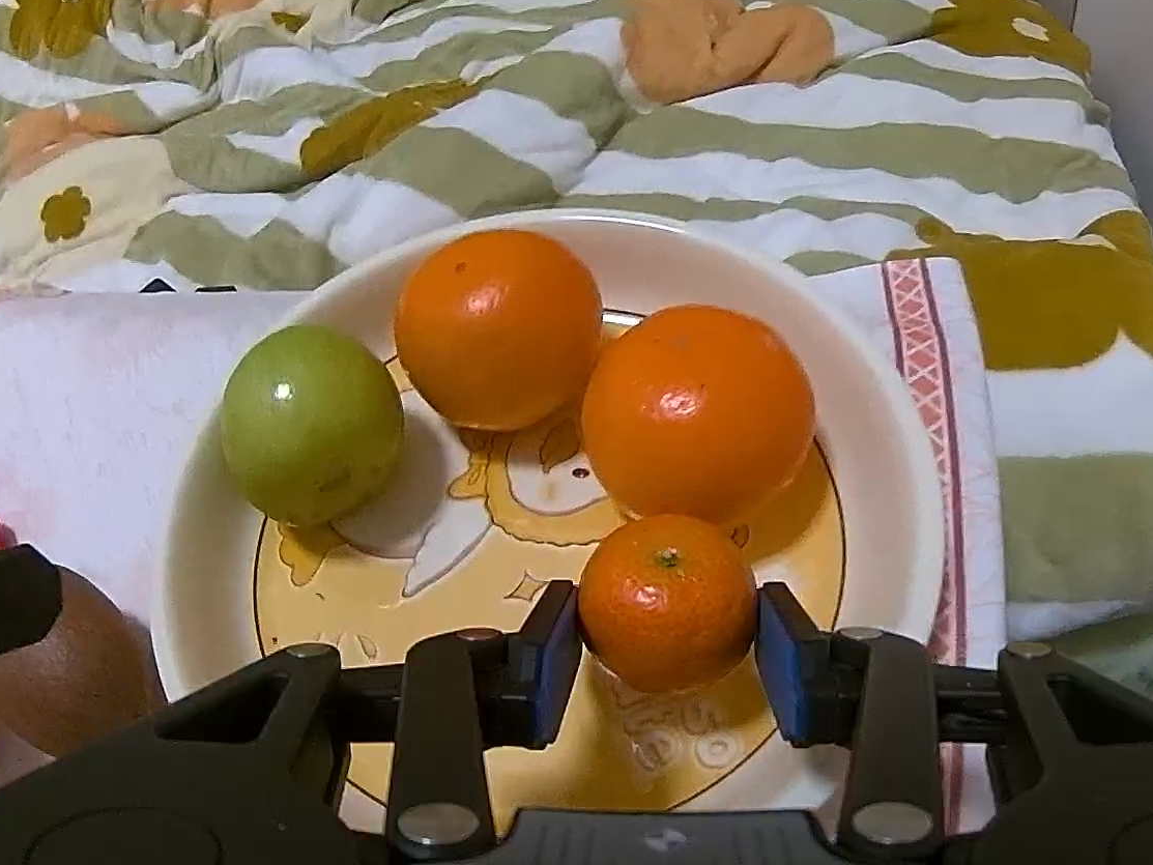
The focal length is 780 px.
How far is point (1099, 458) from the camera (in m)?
0.333
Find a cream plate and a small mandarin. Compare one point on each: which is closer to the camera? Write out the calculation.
Cream plate: at (900, 442), depth ≈ 18.4 cm
Small mandarin: at (668, 597), depth ≈ 12.9 cm
Depths: 12.9 < 18.4
Answer: small mandarin
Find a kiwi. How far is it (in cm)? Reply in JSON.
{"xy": [70, 669], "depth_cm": 14.8}
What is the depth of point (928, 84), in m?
0.668
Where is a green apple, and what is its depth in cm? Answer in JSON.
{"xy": [309, 423], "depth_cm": 17.3}
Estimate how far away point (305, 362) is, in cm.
17.9
